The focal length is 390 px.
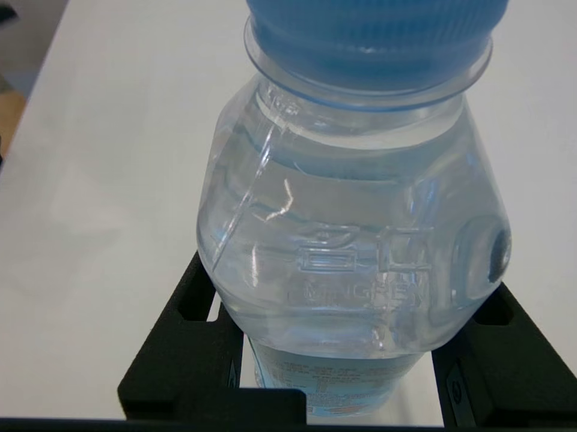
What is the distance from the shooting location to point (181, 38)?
46.4cm

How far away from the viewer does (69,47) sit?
477 millimetres

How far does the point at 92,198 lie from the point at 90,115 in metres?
0.112

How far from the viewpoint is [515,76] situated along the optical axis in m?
0.346

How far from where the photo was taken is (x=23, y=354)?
0.261 metres

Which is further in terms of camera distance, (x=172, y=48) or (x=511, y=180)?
(x=172, y=48)

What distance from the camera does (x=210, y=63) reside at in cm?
42.6

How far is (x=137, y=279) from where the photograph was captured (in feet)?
0.931

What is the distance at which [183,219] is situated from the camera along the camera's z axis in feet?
1.012

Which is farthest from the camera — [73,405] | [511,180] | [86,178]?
[86,178]

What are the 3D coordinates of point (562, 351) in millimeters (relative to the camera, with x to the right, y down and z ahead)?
(154, 76, 213)

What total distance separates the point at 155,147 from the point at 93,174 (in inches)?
2.31

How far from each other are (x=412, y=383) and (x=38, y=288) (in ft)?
0.880

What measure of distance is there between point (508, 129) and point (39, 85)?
481 mm

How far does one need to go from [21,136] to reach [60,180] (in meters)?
0.090

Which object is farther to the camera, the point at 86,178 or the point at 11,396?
the point at 86,178

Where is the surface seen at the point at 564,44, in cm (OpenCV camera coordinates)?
(26.0, -16.2, 36.0)

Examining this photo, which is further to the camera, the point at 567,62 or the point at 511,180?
the point at 567,62

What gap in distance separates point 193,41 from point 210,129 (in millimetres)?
158

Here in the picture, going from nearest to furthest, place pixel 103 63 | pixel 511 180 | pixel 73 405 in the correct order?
pixel 73 405
pixel 511 180
pixel 103 63

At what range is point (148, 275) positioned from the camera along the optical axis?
0.933ft

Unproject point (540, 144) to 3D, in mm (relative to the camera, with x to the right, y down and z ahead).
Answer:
(197, -56, 299)

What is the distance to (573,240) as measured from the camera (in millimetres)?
250
